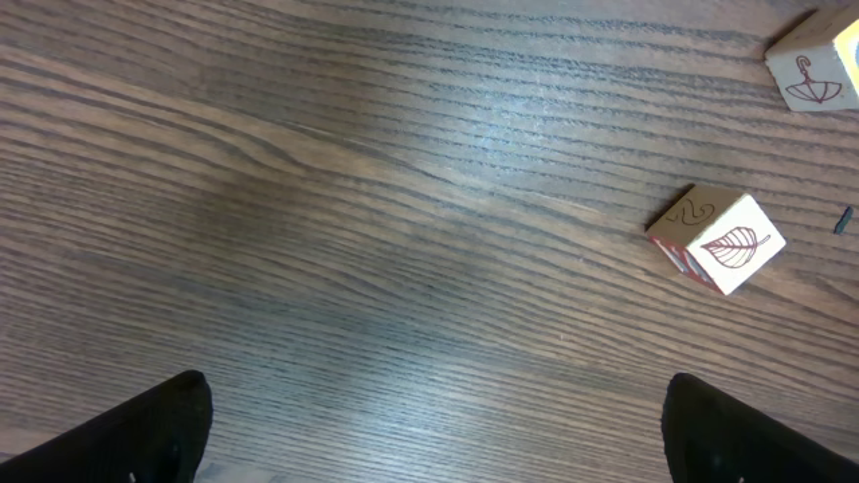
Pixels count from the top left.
Input: distance gripper fingertips→the white-faced block located at (x=714, y=234), in m? No need to be exact. Number only.
Output: 0.13
